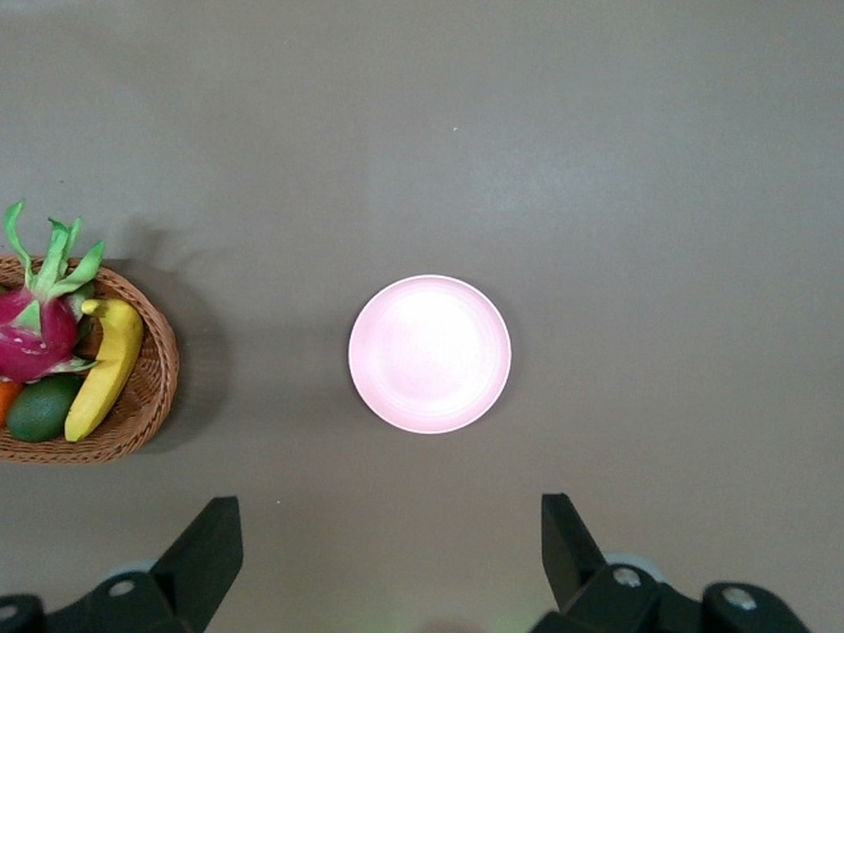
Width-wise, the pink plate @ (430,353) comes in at 20 cm.
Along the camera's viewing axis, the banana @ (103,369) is 60 cm out.
